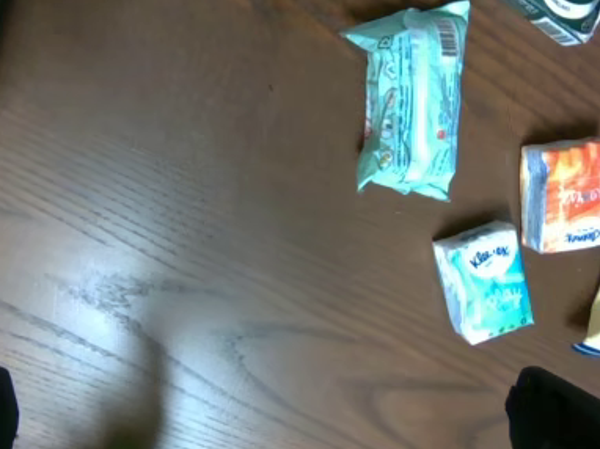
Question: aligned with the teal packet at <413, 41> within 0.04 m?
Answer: nope

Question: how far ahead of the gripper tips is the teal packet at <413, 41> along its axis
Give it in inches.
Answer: 9.6 in

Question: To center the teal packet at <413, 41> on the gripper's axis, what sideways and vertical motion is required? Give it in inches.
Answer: 3.6 in to the right, 1.3 in up

